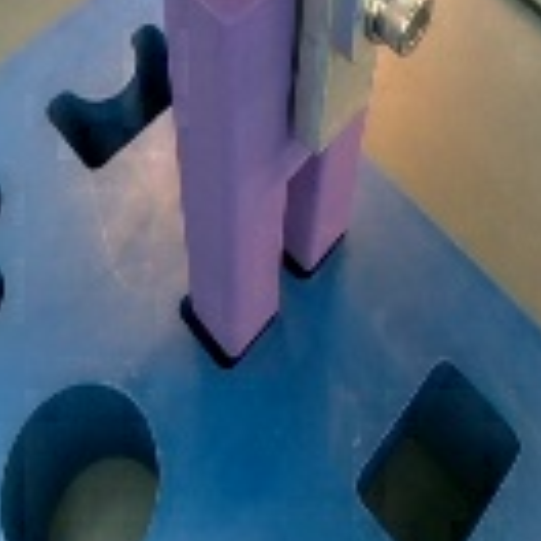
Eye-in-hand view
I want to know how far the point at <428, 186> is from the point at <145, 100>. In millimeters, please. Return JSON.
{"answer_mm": 124}

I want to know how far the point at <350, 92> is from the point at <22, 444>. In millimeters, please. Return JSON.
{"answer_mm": 119}

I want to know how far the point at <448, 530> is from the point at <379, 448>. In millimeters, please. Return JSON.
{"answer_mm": 55}

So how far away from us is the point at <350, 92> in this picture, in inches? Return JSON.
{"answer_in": 5.6}

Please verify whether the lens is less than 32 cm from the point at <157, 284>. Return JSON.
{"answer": true}

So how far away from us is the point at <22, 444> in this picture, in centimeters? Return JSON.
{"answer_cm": 18.4}

